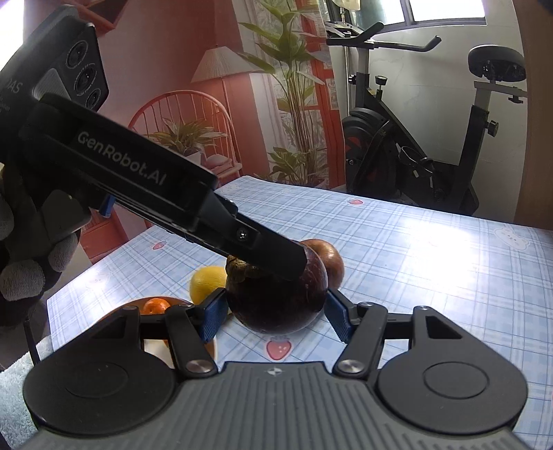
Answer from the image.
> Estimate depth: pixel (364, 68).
37.0 in
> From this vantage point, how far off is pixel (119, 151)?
2.6 in
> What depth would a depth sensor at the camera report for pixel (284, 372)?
2.2 in
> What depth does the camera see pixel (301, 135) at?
41.5 in
